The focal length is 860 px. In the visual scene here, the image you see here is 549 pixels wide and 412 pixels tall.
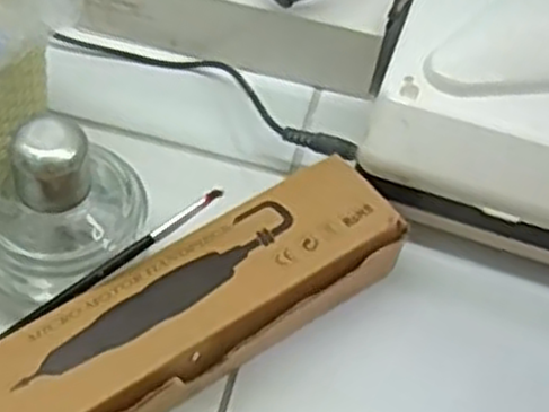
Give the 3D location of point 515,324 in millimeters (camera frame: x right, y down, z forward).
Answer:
(102, 51, 379)

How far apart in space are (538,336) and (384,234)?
0.080m

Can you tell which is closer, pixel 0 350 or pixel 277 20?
pixel 0 350

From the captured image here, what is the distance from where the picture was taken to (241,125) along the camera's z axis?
46.7 cm

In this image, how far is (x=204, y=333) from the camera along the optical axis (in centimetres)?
33.1

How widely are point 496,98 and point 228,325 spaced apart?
14.7 centimetres

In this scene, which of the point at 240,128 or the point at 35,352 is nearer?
the point at 35,352

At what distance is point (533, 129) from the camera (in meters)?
0.362

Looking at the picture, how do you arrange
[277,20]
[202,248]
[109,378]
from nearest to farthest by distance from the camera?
1. [109,378]
2. [202,248]
3. [277,20]

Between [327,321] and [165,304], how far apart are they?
3.28 inches

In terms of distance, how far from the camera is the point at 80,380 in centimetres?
31.5

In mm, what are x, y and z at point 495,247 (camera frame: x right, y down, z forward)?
(94, 18, 380)

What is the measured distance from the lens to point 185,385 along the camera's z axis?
0.326 meters

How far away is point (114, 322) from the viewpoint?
0.331 metres

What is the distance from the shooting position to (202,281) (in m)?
0.344

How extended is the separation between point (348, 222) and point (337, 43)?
109mm

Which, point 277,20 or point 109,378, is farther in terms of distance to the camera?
point 277,20

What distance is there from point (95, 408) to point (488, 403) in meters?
0.170

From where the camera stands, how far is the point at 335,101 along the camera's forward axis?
0.457 m

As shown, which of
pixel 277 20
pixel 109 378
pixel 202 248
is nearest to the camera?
pixel 109 378

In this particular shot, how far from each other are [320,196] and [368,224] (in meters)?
0.023

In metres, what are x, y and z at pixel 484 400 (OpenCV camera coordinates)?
(0.089, 0.083, 0.377)

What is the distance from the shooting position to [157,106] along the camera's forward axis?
0.459 metres
